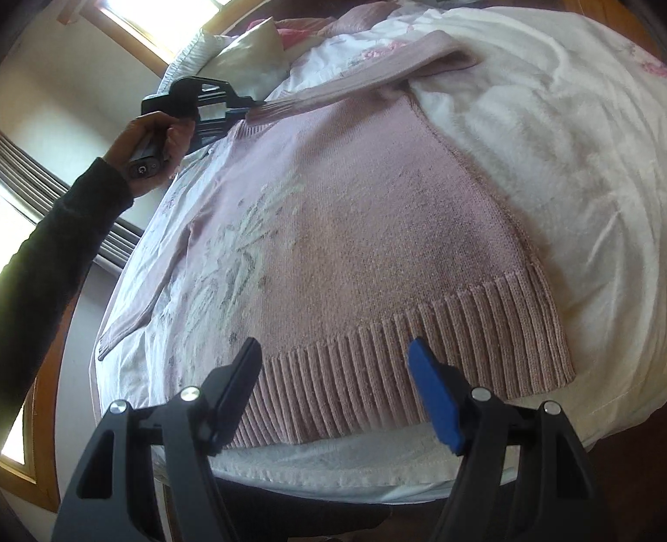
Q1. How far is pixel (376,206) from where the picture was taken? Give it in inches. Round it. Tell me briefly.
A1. Pixel (376,206) sits about 8 in away.

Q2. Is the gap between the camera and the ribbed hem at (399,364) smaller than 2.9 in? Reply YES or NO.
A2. NO

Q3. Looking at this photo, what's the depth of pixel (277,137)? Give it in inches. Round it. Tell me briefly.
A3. The camera is 17 in from pixel (277,137).

